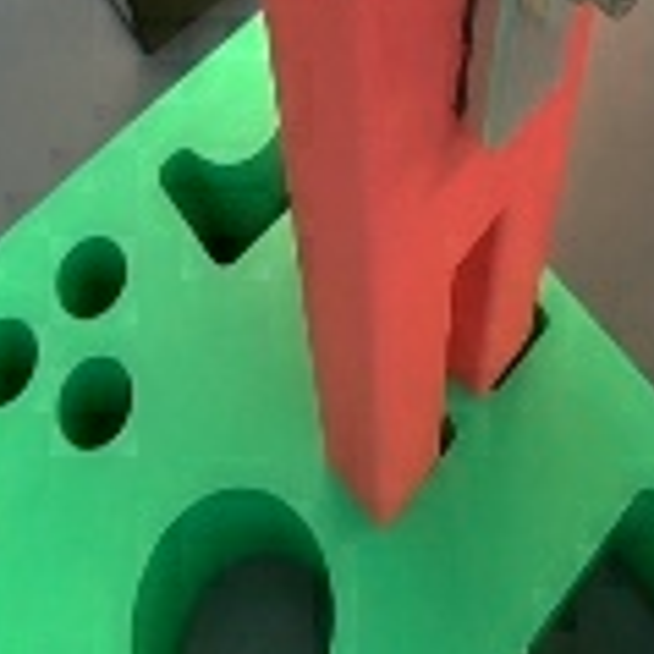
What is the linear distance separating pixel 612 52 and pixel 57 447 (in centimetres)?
24.2

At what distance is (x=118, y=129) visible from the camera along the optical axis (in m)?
0.35

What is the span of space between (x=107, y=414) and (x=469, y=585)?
12.0 cm

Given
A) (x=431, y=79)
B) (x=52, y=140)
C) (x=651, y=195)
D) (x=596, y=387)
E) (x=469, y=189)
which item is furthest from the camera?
(x=52, y=140)

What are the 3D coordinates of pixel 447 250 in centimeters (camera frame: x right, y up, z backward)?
(2.4, 1.1, -16.6)

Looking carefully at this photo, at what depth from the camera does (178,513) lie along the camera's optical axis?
0.797 feet

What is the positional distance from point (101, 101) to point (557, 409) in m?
0.21

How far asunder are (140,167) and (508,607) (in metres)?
0.15

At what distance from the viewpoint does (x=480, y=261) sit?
0.657ft

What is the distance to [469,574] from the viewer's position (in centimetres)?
23.1

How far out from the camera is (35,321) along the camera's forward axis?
267mm

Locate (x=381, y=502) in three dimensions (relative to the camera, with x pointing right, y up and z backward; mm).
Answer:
(14, -33, -225)

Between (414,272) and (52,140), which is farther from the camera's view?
(52,140)

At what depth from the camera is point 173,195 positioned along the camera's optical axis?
0.29 metres

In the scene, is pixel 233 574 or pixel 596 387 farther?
pixel 233 574

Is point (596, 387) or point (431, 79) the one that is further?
point (596, 387)

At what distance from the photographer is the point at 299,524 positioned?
246mm

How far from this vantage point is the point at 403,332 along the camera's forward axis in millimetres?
172

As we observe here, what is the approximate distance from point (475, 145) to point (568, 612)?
0.16m

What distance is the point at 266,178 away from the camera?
0.962ft

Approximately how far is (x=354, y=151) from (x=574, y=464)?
136 mm

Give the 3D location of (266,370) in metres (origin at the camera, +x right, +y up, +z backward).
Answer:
(-0.017, -0.009, -0.256)

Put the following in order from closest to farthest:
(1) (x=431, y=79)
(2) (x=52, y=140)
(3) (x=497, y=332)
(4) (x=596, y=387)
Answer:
(1) (x=431, y=79) → (3) (x=497, y=332) → (4) (x=596, y=387) → (2) (x=52, y=140)
